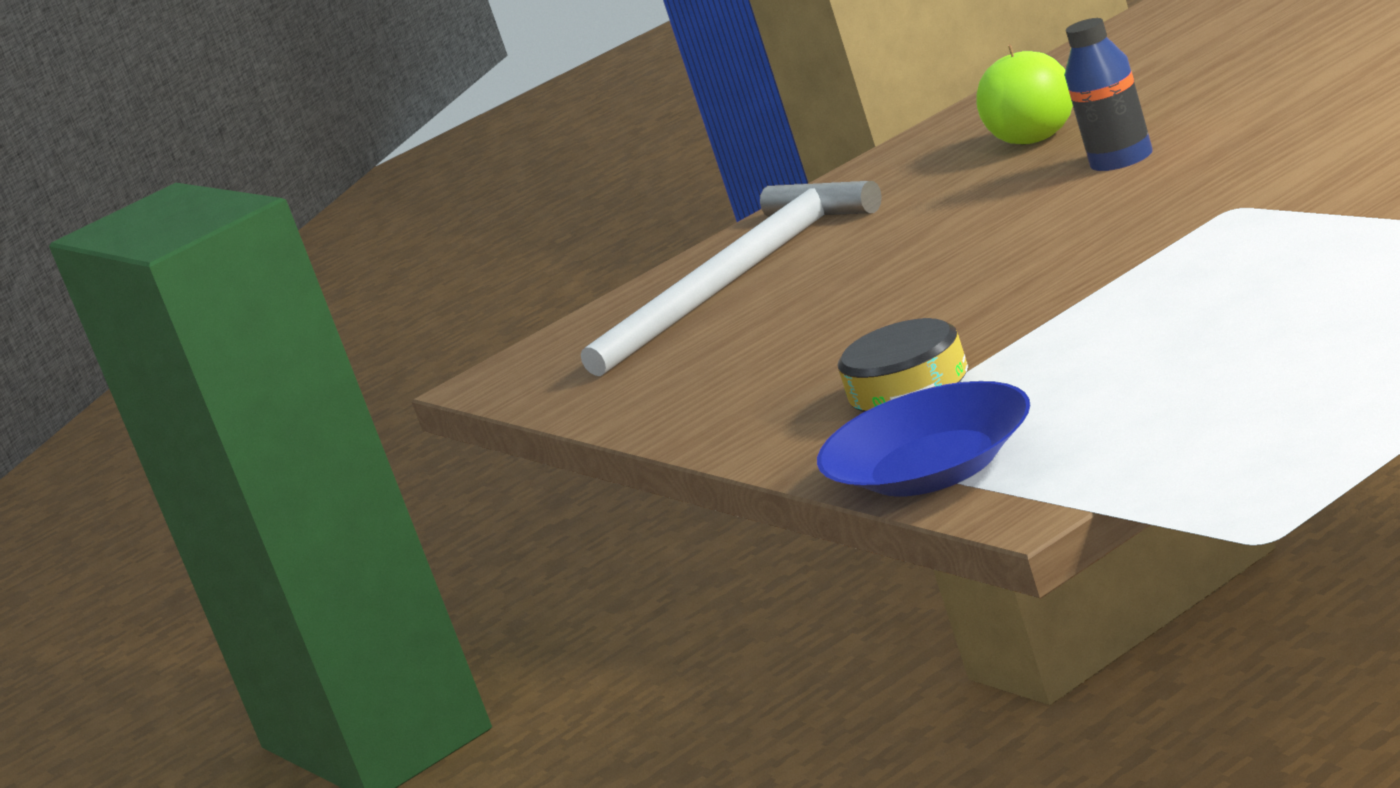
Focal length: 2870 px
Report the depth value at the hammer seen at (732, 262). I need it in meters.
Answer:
2.29
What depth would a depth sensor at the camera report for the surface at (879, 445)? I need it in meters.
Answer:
1.87
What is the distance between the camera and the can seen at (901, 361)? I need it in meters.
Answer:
1.93
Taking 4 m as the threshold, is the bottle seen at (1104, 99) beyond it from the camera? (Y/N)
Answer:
N
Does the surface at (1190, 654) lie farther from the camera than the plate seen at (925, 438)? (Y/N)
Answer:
Y
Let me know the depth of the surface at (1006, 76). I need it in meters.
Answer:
2.35
